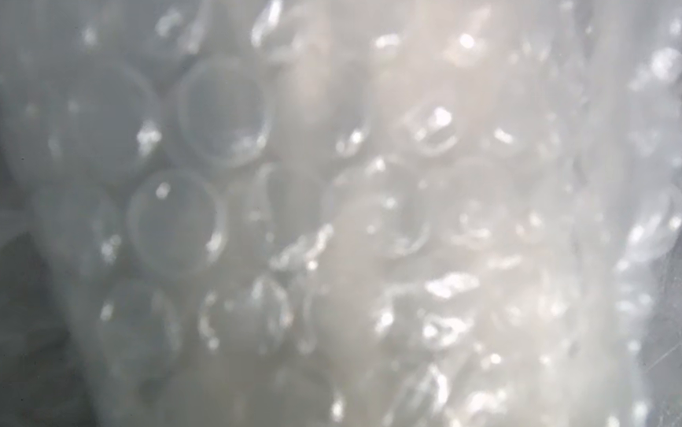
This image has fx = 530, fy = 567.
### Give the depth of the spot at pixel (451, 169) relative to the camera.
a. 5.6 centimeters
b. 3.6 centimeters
a

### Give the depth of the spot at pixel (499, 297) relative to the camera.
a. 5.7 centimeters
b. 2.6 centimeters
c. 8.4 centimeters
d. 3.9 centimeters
a

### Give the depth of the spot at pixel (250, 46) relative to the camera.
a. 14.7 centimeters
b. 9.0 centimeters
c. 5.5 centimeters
c

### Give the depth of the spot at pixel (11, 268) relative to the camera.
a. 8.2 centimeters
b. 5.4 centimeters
a

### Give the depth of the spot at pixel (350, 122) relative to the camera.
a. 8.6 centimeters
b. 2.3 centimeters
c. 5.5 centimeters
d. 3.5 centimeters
c

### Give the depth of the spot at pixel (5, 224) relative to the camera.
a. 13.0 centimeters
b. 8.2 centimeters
b

